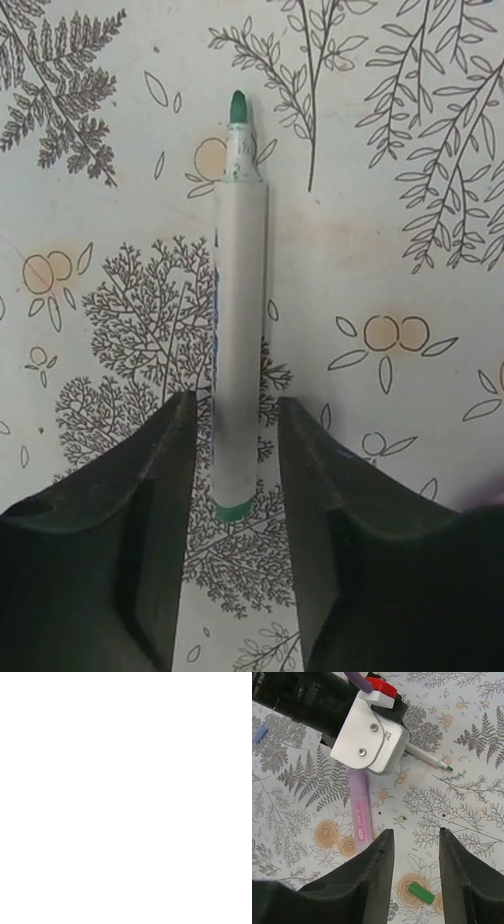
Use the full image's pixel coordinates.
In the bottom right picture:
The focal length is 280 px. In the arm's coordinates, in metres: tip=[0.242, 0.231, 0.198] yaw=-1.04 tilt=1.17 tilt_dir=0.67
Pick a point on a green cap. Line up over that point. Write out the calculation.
Green cap: pixel (419, 893)
Where the gripper would land: (470, 859)
Offset right in the image ~ -0.059 m
Offset up in the image ~ -0.037 m
Image right, in the arm's axes = (cos(yaw), sin(yaw)) = (cos(-1.04), sin(-1.04)) = (0.506, -0.862)
Image up, in the arm's axes = (-sin(yaw), cos(yaw)) = (0.862, 0.506)
Move = offset right * image right + offset up * image up = -0.059 * (0.506, -0.862) + (-0.037) * (0.862, 0.506) = (-0.062, 0.032) m
Goal = tip + move = (0.242, 0.231) + (-0.062, 0.032) = (0.180, 0.263) m
Length of the move = sqrt((-0.062)**2 + 0.032**2) = 0.070 m
Lined up before moving (within 0.02 m)? 0.070 >= 0.02, so no
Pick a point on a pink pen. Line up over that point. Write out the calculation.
Pink pen: pixel (358, 814)
Where the gripper would land: (470, 859)
Offset right in the image ~ -0.135 m
Offset up in the image ~ 0.057 m
Image right, in the arm's axes = (cos(yaw), sin(yaw)) = (cos(-1.04), sin(-1.04)) = (0.506, -0.862)
Image up, in the arm's axes = (-sin(yaw), cos(yaw)) = (0.862, 0.506)
Move = offset right * image right + offset up * image up = -0.135 * (0.506, -0.862) + 0.057 * (0.862, 0.506) = (-0.019, 0.145) m
Goal = tip + move = (0.242, 0.231) + (-0.019, 0.145) = (0.223, 0.376) m
Length of the move = sqrt((-0.019)**2 + 0.145**2) = 0.146 m
Lined up before moving (within 0.02 m)? 0.146 >= 0.02, so no
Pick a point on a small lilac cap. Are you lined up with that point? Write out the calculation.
Small lilac cap: pixel (258, 734)
Where the gripper would land: (470, 859)
Offset right in the image ~ -0.346 m
Offset up in the image ~ 0.214 m
Image right, in the arm's axes = (cos(yaw), sin(yaw)) = (cos(-1.04), sin(-1.04)) = (0.506, -0.862)
Image up, in the arm's axes = (-sin(yaw), cos(yaw)) = (0.862, 0.506)
Move = offset right * image right + offset up * image up = -0.346 * (0.506, -0.862) + 0.214 * (0.862, 0.506) = (0.009, 0.407) m
Goal = tip + move = (0.242, 0.231) + (0.009, 0.407) = (0.251, 0.638) m
Length of the move = sqrt(0.009**2 + 0.407**2) = 0.407 m
Lined up (within 0.02 m)? 0.407 >= 0.02, so no
